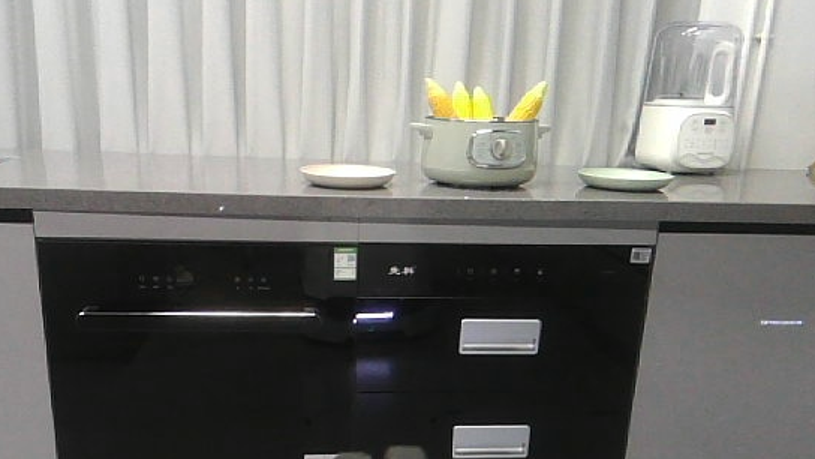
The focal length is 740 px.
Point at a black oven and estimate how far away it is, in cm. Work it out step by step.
Position in the image: (217, 368)
Edges: (51, 384), (632, 384)
Span in pixels = 632 - 51 = 581 px
True span ≈ 115.4 cm
Distance from the camera = focal length × true span / span in pixels = 740 × 115.4 / 581 = 147.0 cm
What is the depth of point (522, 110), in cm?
151.2
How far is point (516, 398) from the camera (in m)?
1.53
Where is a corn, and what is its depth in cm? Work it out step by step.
Position in the image: (528, 108)
Edges: (518, 120), (547, 84)
Span in pixels = √((547 - 518)² + (120 - 84)²) = 46 px
True span ≈ 9.5 cm
Distance from the camera = focal length × true span / span in pixels = 740 × 9.5 / 46 = 152.8 cm
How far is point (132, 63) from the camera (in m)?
1.87
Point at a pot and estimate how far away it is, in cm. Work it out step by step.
Position in the image: (471, 153)
Edges: (423, 150), (535, 155)
Span in pixels = √((535 - 423)² + (155 - 150)²) = 112 px
True span ≈ 22.6 cm
Distance from the camera = focal length × true span / span in pixels = 740 × 22.6 / 112 = 149.3 cm
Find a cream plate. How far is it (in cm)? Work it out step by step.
Position in the image: (330, 173)
Edges: (304, 176), (393, 176)
Span in pixels = 393 - 304 = 89 px
True span ≈ 17.5 cm
Distance from the camera = focal length × true span / span in pixels = 740 × 17.5 / 89 = 145.5 cm
